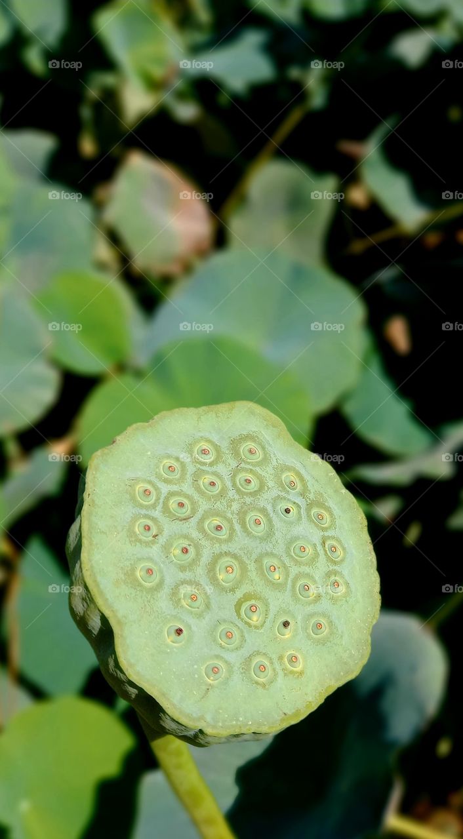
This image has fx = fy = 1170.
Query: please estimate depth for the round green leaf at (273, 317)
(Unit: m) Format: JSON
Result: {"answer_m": 1.92}
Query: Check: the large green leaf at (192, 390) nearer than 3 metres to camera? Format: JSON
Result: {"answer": true}
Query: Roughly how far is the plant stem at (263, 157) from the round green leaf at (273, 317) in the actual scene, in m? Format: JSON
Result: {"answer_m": 0.37}
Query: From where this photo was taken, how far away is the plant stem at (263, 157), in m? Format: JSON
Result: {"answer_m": 2.12}
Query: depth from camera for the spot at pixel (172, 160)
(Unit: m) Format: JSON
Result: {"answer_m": 2.19}
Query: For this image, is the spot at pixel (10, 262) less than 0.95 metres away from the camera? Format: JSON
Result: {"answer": false}
